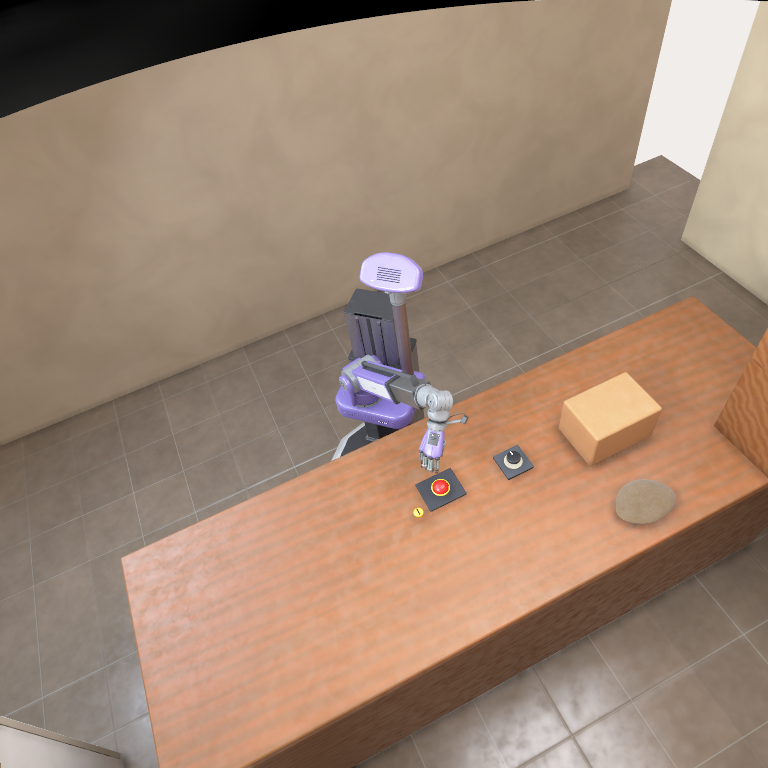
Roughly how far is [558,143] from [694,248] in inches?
47.23

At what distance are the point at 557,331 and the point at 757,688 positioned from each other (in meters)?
2.155

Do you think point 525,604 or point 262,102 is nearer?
point 525,604

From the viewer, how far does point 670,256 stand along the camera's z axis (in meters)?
4.191

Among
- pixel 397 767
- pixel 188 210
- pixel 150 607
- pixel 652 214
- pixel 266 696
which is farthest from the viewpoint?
pixel 652 214

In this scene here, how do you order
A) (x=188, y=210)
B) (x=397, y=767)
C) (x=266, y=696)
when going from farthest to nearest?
(x=188, y=210) → (x=397, y=767) → (x=266, y=696)

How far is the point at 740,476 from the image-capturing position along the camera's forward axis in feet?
6.959

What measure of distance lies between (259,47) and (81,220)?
1.238 metres

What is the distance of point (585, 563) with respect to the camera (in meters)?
1.995

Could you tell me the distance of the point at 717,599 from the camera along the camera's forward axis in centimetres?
277.3

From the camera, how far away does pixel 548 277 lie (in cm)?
420.2

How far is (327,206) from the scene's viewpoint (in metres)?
3.645

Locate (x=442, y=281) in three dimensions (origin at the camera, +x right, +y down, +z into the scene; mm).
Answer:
(417, -731, 4302)

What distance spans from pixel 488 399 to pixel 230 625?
1273 millimetres

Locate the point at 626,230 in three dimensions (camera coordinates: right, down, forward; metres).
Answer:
(1.772, -1.122, 4.410)

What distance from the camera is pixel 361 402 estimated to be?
2583mm

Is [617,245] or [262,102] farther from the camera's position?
[617,245]

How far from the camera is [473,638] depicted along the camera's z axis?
6.205 ft

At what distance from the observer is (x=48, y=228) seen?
3033mm

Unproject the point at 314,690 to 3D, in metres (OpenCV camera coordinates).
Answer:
(-0.213, 0.940, 1.851)

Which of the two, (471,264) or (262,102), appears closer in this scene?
(262,102)

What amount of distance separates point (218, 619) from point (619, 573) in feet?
4.625

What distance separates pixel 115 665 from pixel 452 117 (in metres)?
3.464
